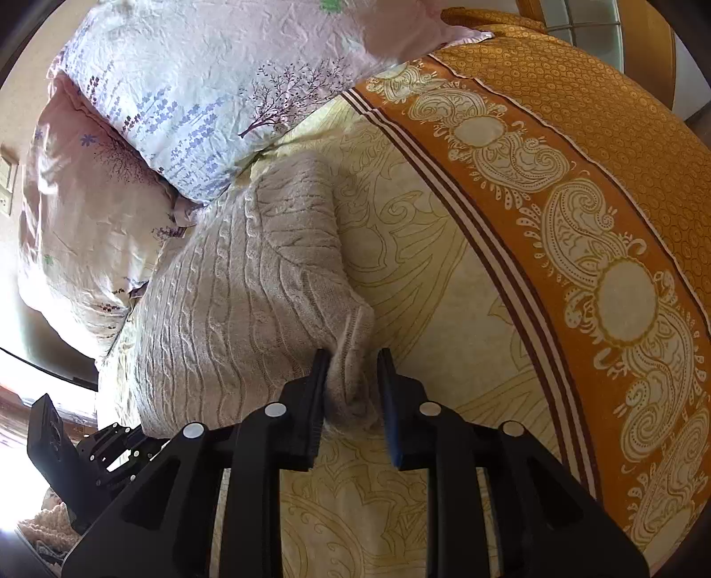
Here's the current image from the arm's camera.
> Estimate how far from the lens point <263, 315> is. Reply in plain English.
The scene depth at point <263, 315> is 0.134m.
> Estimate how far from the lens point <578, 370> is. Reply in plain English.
The scene depth at point <578, 370> is 0.083m.
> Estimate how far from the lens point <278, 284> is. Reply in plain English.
The scene depth at point <278, 284> is 0.137m.
